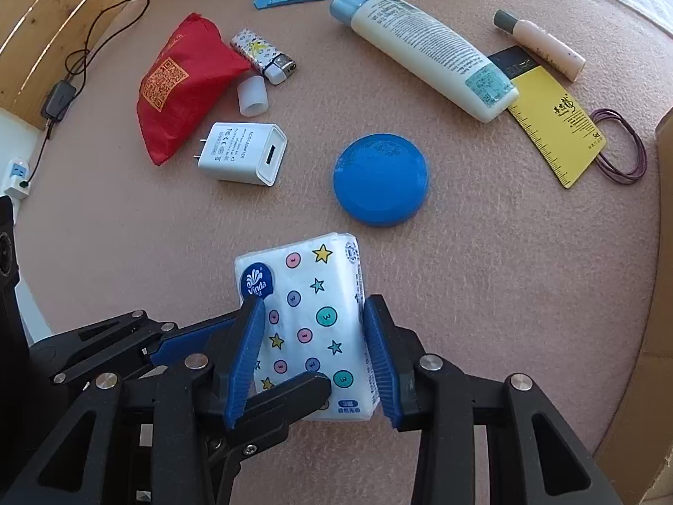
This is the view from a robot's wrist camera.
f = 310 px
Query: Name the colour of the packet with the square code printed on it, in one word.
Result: Red
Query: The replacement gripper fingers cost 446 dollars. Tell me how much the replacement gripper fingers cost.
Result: The replacement gripper fingers cost 446 dollars.
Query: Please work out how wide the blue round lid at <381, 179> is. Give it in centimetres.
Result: 4.9 cm
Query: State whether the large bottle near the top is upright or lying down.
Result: The large bottle is lying down on its side.
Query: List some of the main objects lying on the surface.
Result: Tissue pack, round disc, charger, packet, bottles, ruler card
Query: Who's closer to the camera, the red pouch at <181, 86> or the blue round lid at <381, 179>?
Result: The blue round lid
